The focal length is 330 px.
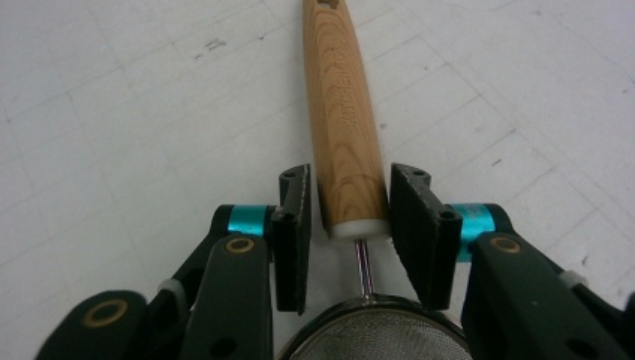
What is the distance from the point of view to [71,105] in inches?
5.25

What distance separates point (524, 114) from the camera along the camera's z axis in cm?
13.0

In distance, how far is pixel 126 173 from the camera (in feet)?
0.399

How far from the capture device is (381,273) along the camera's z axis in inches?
4.04

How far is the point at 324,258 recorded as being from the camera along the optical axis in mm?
107

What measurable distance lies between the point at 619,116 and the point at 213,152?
162 millimetres

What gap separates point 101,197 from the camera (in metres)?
0.118

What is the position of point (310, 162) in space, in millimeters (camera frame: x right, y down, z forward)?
(-2, -6, 123)

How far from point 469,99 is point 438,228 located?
0.089 m

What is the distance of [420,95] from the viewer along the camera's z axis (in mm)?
134

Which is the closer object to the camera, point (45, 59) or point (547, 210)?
point (547, 210)

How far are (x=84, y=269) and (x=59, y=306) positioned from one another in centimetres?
1.3

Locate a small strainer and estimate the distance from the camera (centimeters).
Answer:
(379, 330), 8.4 centimeters

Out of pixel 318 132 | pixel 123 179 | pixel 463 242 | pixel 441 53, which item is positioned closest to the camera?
pixel 463 242

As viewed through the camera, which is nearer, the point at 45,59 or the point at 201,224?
the point at 201,224

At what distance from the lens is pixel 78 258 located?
0.110 metres

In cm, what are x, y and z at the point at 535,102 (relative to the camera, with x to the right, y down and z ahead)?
(8.9, -3.1, 13.2)

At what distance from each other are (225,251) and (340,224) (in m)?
0.031
